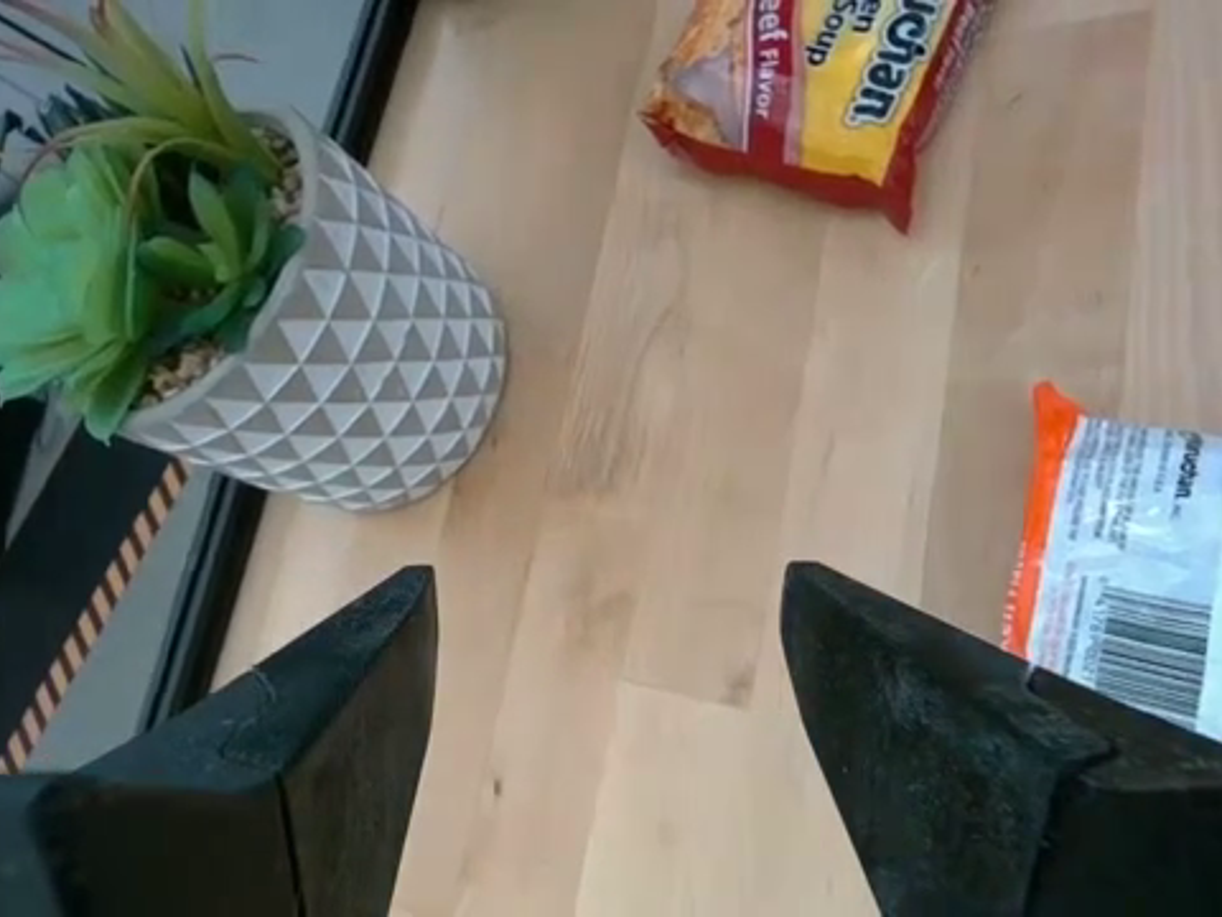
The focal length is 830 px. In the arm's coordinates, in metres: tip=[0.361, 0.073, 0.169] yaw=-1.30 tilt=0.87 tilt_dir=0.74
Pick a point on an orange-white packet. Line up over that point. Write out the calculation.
Orange-white packet: at (1182, 569)
Going straight down, the gripper lands at: (844, 725)
Error right in the image ≈ 0.088 m
Error up in the image ≈ 0.029 m
Image right, in the arm's axes = (cos(yaw), sin(yaw)) = (cos(-1.30), sin(-1.30)) = (0.267, -0.964)
Image up, in the arm's axes = (-sin(yaw), cos(yaw)) = (0.964, 0.267)
Move = error right · image right + error up · image up = 0.088 · (0.267, -0.964) + 0.029 · (0.964, 0.267) = (0.051, -0.077) m
Target = tip + move = (0.361, 0.073) + (0.051, -0.077) = (0.412, -0.004) m
Distance to move = √(0.051² + (-0.077)²) = 0.092 m
Lined up to begin with (within 0.02 m)? 0.092 ≥ 0.02, so no
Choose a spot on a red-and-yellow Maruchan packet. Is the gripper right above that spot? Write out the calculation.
Red-and-yellow Maruchan packet: at (803, 90)
Going straight down, the gripper lands at: (844, 725)
Error right in the image ≈ 0.023 m, after correcting for the viewing angle (in raw pixels, the point is left of the landing spot)
Error up in the image ≈ 0.203 m
Image right, in the arm's axes = (cos(yaw), sin(yaw)) = (cos(-1.30), sin(-1.30)) = (0.267, -0.964)
Image up, in the arm's axes = (-sin(yaw), cos(yaw)) = (0.964, 0.267)
Move = error right · image right + error up · image up = 0.023 · (0.267, -0.964) + 0.203 · (0.964, 0.267) = (0.202, 0.032) m
Target = tip + move = (0.361, 0.073) + (0.202, 0.032) = (0.563, 0.105) m
Distance to move = √(0.202² + 0.032²) = 0.205 m
Lined up (within 0.02 m)? 0.205 ≥ 0.02, so no
